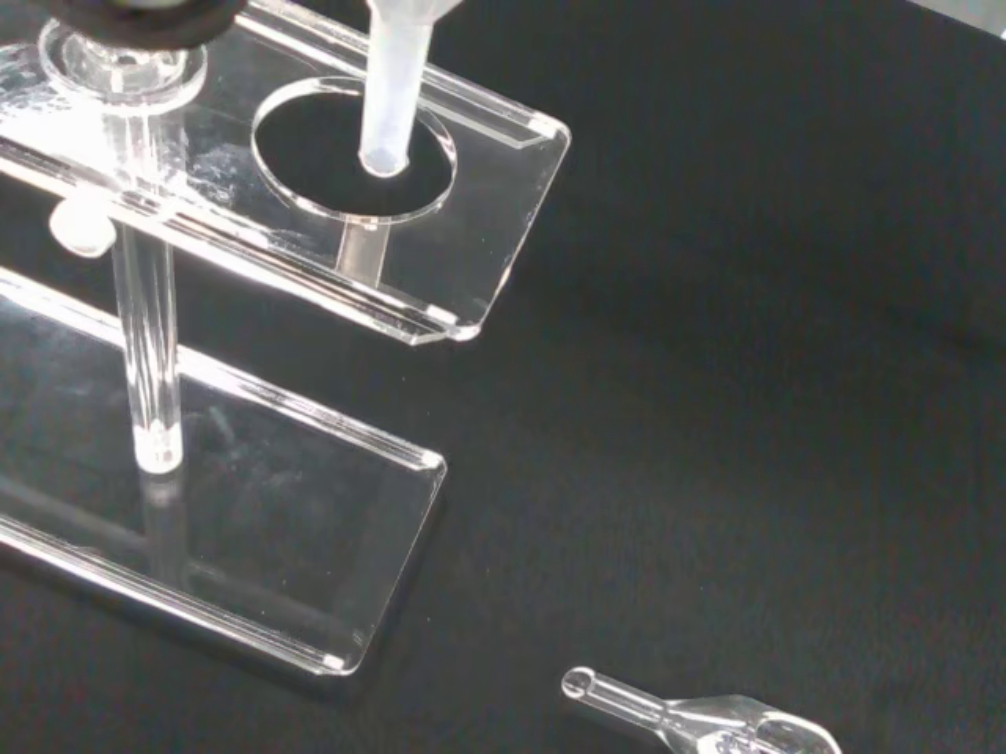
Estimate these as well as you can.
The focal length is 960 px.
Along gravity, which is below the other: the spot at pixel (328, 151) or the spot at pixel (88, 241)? The spot at pixel (88, 241)
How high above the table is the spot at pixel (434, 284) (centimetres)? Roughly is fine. ~18 cm
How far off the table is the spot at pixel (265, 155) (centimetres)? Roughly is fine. ~18 cm
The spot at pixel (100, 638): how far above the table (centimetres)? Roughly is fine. ~0 cm
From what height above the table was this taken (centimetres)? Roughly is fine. ~34 cm
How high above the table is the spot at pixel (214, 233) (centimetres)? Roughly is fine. ~18 cm
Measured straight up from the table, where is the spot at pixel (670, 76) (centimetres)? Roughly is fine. ~0 cm
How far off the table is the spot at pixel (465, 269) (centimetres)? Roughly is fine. ~18 cm
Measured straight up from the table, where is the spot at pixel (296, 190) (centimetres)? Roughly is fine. ~18 cm
